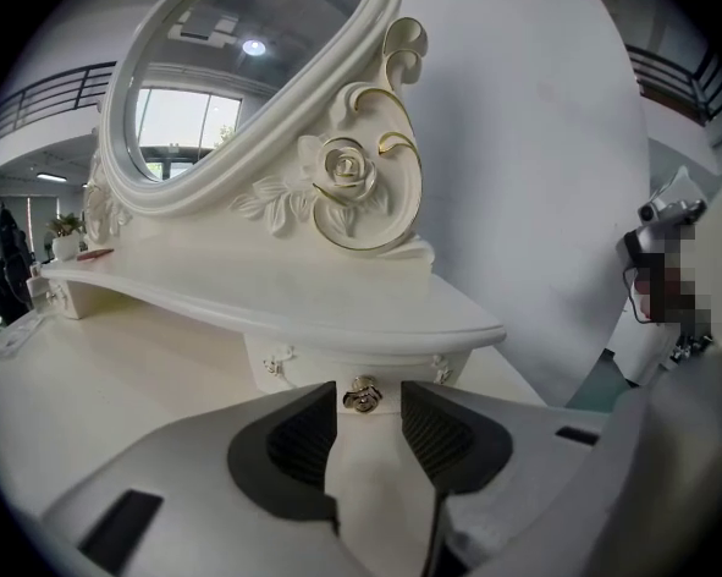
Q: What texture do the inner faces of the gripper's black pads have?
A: They have a ridged, ribbed texture.
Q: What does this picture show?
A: A gripper's two jaws are positioned around the knob of a small drawer on an ornate white dressing table with a mirror, in a room with railings in the background.
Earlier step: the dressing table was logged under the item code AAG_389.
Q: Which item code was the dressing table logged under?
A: It was logged under AAG_389.
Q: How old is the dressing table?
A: I can't tell from the photo.
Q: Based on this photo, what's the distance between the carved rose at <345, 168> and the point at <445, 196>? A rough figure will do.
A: 35 cm
